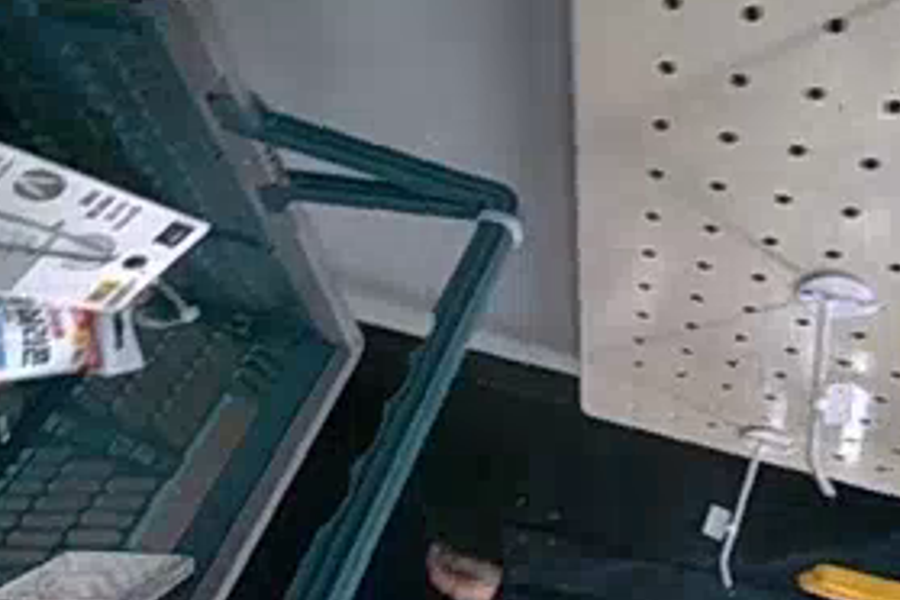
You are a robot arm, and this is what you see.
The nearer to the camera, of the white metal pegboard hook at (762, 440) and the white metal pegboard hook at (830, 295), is the white metal pegboard hook at (830, 295).
